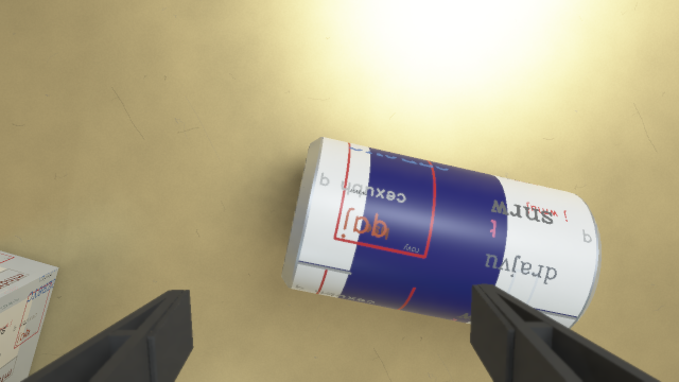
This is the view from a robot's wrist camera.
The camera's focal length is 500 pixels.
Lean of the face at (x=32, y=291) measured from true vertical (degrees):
0
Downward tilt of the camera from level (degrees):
83
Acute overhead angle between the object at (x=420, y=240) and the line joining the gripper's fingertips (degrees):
13
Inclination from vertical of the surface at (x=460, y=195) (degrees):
47
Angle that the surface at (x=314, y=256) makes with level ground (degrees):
21
